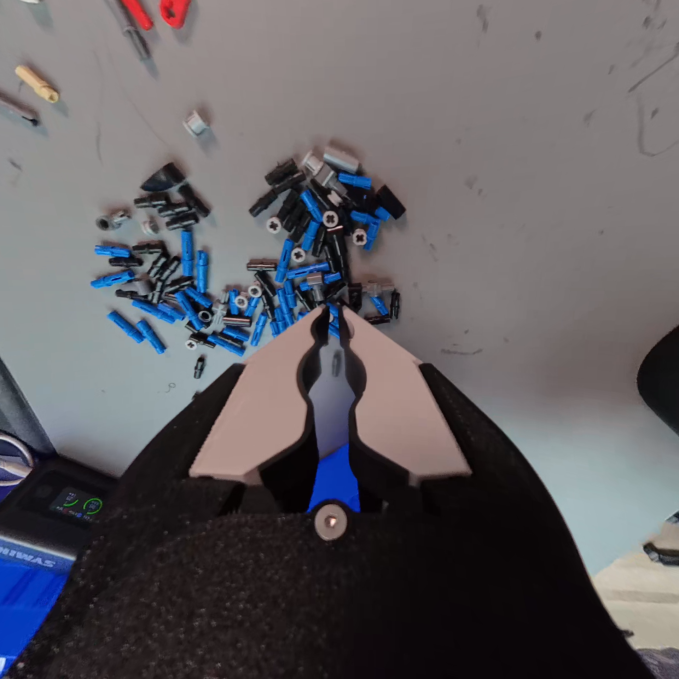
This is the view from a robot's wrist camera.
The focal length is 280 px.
camera to the surface at (x=266, y=80) longer than camera to the surface at (x=13, y=566)? Return a boolean.
false
How much larger is the depth of the surface at (x=602, y=220) than that of the surface at (x=582, y=42)? A rough figure will do.
The range offset of the surface at (x=602, y=220) beyond the surface at (x=582, y=42) is 3 cm.
depth from camera for the grey table at pixel (x=478, y=184)
A rough figure will do.
In this image, the depth of the grey table at pixel (x=478, y=184) is roughly 14 cm.
need distance the surface at (x=266, y=80) to the grey table at pixel (x=478, y=184)
A rough figure will do.
Straight-line distance, the surface at (x=266, y=80) to the grey table at pixel (x=478, y=184): 11 cm.
Let me know the depth of the surface at (x=40, y=117). A rough figure will do.
The scene depth at the surface at (x=40, y=117) is 13 cm.
Tell me the distance from the camera to the surface at (x=61, y=48). A rough figure will do.
The surface at (x=61, y=48) has a depth from the camera of 12 cm.
Please verify whether the lens is less than 8 cm from the surface at (x=635, y=115). Return a boolean.
false
